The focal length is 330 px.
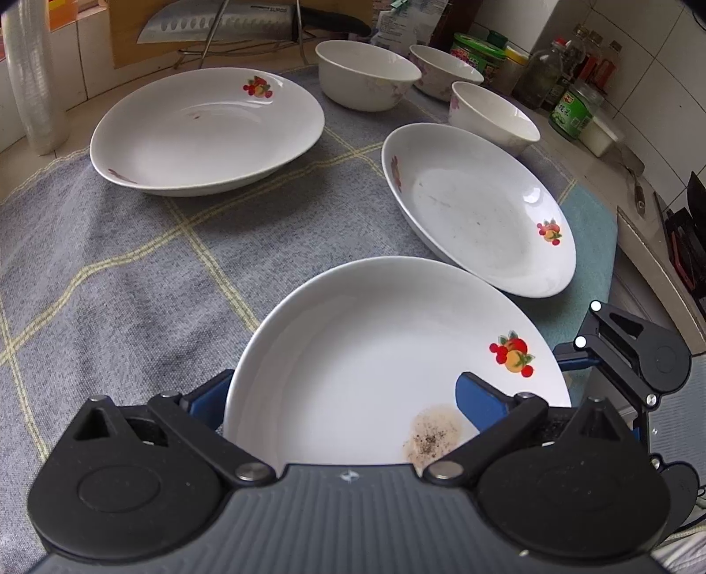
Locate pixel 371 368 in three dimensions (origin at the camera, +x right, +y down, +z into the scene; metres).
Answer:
(0.011, 0.036, 0.164)

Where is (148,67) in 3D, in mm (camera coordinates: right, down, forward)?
(-246, -280, 270)

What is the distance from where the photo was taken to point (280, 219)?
204 mm

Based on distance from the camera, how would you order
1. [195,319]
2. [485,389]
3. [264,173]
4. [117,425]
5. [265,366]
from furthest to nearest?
[264,173]
[195,319]
[265,366]
[485,389]
[117,425]

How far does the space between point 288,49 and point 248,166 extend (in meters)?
0.29

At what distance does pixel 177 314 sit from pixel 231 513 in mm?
134

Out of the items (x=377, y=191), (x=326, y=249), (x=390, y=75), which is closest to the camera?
(x=326, y=249)

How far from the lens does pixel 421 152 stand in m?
0.26

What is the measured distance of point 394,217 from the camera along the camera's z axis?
0.23 meters

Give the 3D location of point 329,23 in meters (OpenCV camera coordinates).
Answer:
(-0.025, -0.332, 0.296)

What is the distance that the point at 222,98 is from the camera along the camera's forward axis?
9.81 inches

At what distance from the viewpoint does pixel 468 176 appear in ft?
0.91

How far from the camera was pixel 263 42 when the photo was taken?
0.32 m

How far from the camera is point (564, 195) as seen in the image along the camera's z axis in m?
0.34

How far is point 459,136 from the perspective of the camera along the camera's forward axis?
0.27 m

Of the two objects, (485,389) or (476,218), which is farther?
(476,218)

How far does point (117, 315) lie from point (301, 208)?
5.27 inches

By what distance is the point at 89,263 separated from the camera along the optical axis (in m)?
0.15

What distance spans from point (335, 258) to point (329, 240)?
14 mm

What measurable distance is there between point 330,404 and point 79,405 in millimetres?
131

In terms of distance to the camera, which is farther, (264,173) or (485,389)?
(264,173)

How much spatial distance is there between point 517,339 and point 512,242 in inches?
4.26

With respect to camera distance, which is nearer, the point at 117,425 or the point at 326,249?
the point at 117,425
